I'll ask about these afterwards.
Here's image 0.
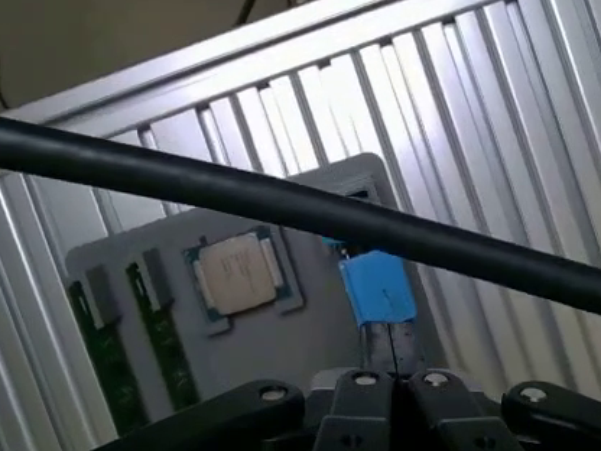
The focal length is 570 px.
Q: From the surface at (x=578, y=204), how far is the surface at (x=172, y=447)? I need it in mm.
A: It comes to 314 millimetres.
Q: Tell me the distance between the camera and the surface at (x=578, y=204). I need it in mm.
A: About 337 millimetres.
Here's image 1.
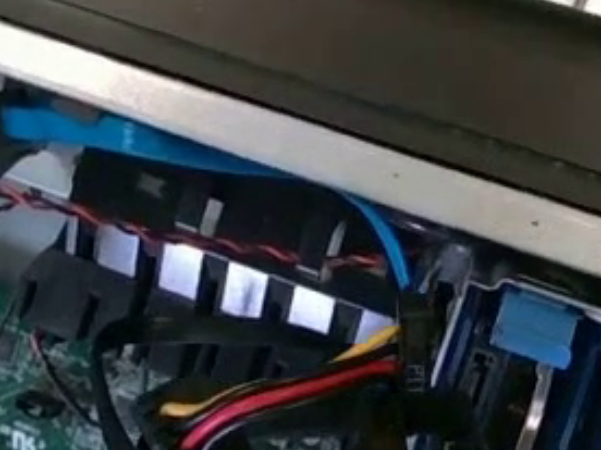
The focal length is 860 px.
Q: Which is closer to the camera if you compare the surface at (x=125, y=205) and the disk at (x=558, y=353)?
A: That's the disk at (x=558, y=353).
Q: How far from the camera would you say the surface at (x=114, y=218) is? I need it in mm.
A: It's roughly 257 millimetres from the lens.
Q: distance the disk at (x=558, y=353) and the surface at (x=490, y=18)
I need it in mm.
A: I get 69 millimetres.
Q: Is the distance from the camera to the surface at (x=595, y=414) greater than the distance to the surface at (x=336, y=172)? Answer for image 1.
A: Yes
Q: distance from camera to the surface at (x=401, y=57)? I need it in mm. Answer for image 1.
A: Roughly 166 millimetres.
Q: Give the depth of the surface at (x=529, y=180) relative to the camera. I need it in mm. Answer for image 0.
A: Estimated at 337 millimetres.
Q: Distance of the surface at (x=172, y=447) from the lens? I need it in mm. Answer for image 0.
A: It's 92 millimetres away.
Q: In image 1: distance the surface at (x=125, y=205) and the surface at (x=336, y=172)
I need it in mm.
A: About 104 millimetres apart.
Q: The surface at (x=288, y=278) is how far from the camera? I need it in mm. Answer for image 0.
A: Roughly 340 millimetres from the viewpoint.
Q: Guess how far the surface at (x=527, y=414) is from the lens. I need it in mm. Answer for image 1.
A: Its depth is about 186 millimetres.
